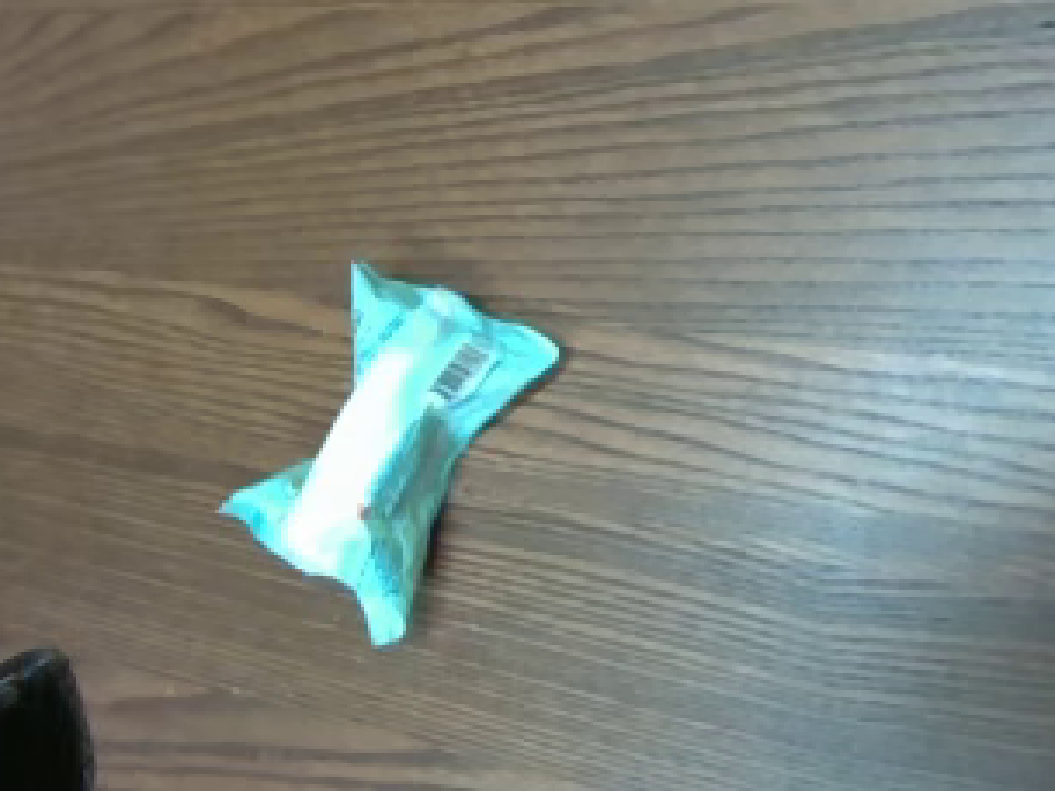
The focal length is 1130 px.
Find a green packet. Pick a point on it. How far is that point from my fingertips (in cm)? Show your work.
Where the fingertips would meet: at (622, 713), depth ≈ 9.5 cm
Green packet: at (345, 508), depth ≈ 38.4 cm
Ahead = object depth - fingertip depth = 38.4 - 9.5 = 28.9 cm
Right of the fingertips ≈ -9.5 cm
Down from the fingertips ≈ 3.6 cm
Distance = √(ahead² + right² + down²) = √(28.9² + (-9.5)² + 3.6²) = 30.6 cm
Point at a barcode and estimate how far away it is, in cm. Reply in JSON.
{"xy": [470, 362], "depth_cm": 39.6}
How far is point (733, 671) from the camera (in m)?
0.382
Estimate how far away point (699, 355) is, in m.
0.399
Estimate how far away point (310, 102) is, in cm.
46.9
